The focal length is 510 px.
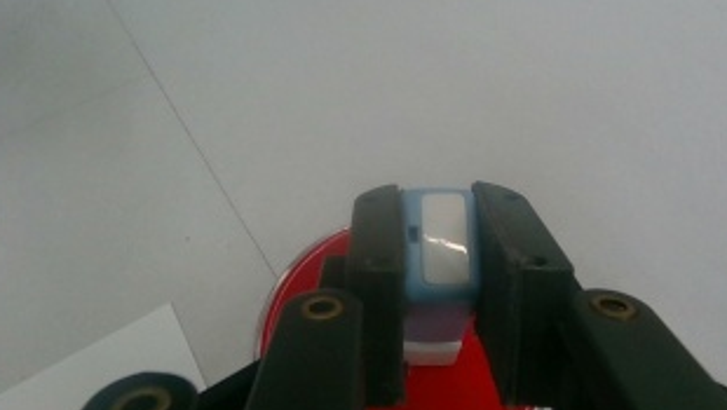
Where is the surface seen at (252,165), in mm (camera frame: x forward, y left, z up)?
(190, 41, 15)

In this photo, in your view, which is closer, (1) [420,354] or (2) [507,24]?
(1) [420,354]

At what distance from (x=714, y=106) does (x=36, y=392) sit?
10.02 inches

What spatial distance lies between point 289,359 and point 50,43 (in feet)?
0.759

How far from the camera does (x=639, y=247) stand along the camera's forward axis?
16.4 centimetres

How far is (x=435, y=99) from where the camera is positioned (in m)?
0.203

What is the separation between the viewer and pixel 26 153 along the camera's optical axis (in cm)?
19.8

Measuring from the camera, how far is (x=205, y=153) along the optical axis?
0.637 feet

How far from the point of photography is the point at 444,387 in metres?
0.133

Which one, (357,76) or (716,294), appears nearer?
(716,294)

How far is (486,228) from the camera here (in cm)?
8.6

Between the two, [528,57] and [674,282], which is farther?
[528,57]

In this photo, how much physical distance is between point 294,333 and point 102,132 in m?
0.171

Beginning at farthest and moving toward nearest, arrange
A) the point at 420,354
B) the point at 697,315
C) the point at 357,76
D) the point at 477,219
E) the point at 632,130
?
the point at 357,76 → the point at 632,130 → the point at 697,315 → the point at 420,354 → the point at 477,219

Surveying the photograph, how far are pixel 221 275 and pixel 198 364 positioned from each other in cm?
2.8

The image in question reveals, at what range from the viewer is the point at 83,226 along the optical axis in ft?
0.591

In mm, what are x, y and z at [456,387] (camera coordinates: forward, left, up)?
(132, -24, -48)

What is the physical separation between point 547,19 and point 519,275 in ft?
0.620

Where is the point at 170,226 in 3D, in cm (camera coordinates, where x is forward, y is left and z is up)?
(17.8, 6.6, -0.7)

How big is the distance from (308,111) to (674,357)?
165 millimetres

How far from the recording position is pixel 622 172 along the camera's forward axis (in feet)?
0.590

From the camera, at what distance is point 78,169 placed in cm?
19.3

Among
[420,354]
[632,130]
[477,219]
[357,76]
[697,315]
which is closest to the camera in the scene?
[477,219]
